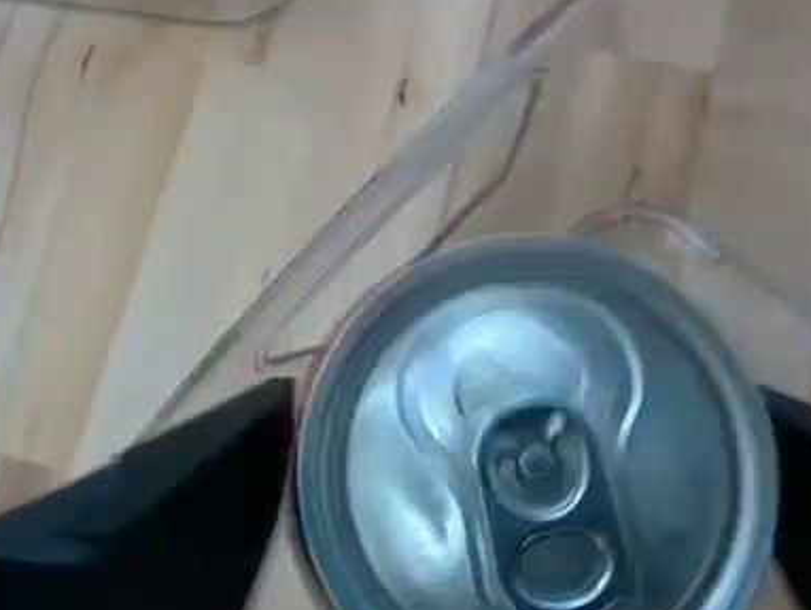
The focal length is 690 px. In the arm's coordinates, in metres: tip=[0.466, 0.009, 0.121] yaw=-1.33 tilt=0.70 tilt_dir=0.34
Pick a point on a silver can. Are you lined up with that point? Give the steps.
Silver can: at (536, 481)
Where the gripper would land if it went straight down: (518, 417)
Offset right in the picture ≈ 0.002 m
Offset up in the picture ≈ -0.012 m
Picture right, in the arm's axes = (cos(yaw), sin(yaw)) = (cos(-1.33), sin(-1.33)) = (0.238, -0.971)
Picture up, in the arm's axes = (-sin(yaw), cos(yaw)) = (0.971, 0.238)
Move = offset right × picture right + offset up × picture up = 0.002 × (0.238, -0.971) + (-0.012) × (0.971, 0.238) = (-0.011, -0.005) m
New position = tip + move = (0.466, 0.009) + (-0.011, -0.005) = (0.455, 0.004) m
Distance to move = √((-0.011)² + (-0.005)²) = 0.012 m
Lined up (within 0.02 m)? 0.012 < 0.02, so yes
